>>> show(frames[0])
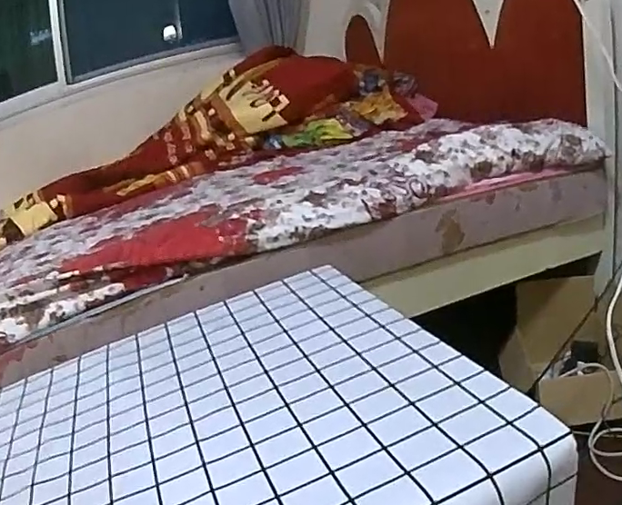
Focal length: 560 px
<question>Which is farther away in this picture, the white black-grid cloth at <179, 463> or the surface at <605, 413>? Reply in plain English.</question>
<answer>My answer is the surface at <605, 413>.</answer>
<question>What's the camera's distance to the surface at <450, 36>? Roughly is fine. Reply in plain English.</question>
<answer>Depth: 156 cm.</answer>
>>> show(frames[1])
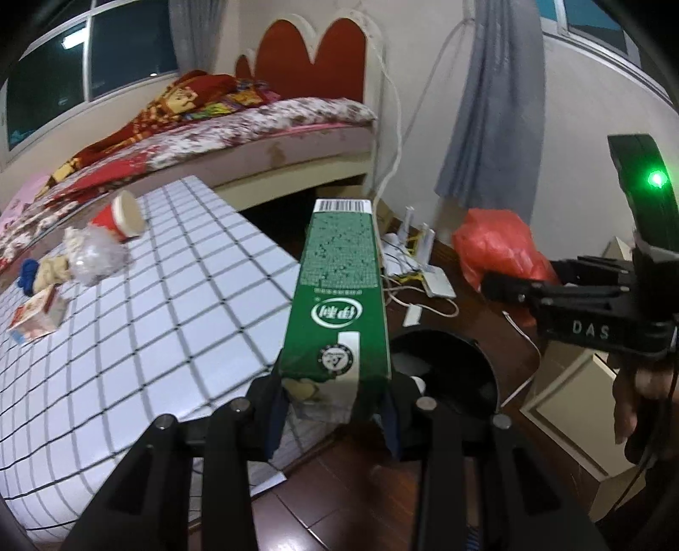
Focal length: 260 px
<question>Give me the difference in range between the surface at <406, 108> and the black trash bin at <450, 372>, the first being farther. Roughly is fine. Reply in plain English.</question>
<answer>29 cm farther.</answer>
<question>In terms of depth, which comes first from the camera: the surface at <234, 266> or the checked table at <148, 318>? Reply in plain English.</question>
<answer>It looks like the checked table at <148, 318> is nearer.</answer>
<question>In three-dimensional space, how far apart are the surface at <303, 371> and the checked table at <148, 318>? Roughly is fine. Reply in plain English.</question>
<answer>The distance is about 19 cm.</answer>
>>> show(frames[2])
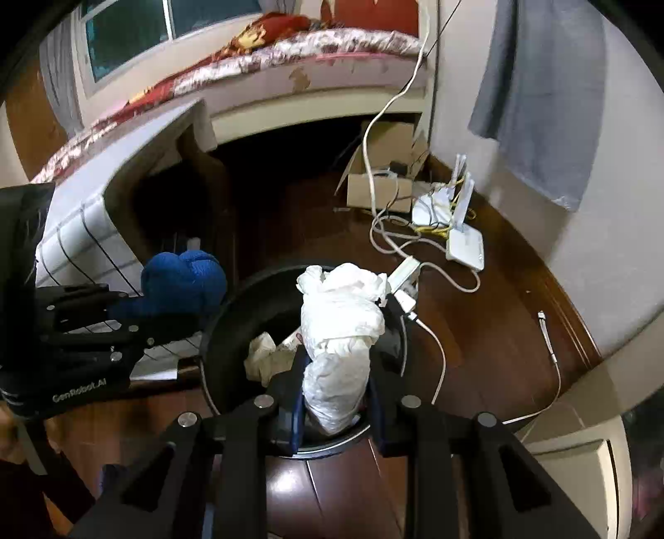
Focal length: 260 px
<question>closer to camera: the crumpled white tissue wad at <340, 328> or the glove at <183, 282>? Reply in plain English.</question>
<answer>The crumpled white tissue wad, it seems.</answer>
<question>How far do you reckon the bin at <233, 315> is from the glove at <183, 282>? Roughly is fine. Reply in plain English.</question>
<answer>Looks like 19 cm.</answer>
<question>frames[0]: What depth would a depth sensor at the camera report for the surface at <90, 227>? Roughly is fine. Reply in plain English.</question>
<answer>Roughly 125 cm.</answer>
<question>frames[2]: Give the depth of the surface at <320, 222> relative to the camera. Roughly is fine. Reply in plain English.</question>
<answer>Around 76 cm.</answer>
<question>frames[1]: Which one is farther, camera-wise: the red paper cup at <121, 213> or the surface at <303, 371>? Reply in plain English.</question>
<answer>The red paper cup at <121, 213> is further away.</answer>
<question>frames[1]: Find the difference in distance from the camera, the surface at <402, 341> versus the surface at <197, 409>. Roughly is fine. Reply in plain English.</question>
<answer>Around 31 cm, I think.</answer>
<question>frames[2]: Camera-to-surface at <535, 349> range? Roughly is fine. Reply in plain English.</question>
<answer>Depth: 46 cm.</answer>
